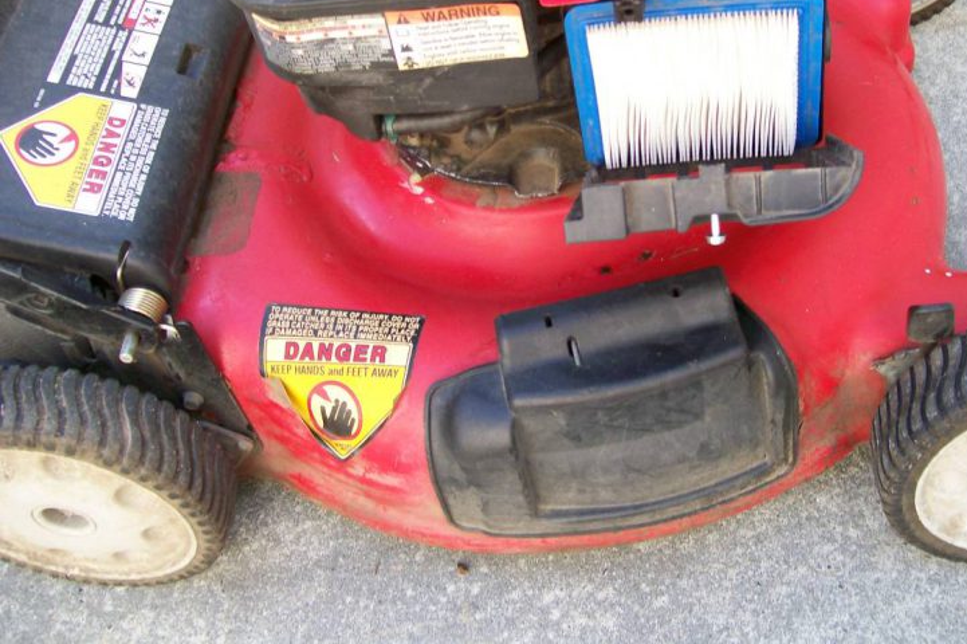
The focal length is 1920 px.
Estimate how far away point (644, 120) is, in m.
1.058
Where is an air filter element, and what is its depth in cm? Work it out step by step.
Location: (700, 77)
Edge pixels: (577, 93), (821, 61)
Span in pixels = √((821 - 577)² + (93 - 61)²) = 246 px
Actual span ≈ 13.3 cm
Distance from the camera = focal length · actual span / span in pixels = 1920 · 13.3 / 246 = 103.8 cm
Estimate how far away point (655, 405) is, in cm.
108.6
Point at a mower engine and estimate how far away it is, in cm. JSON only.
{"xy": [503, 62], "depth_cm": 103.9}
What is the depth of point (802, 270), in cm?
113.4
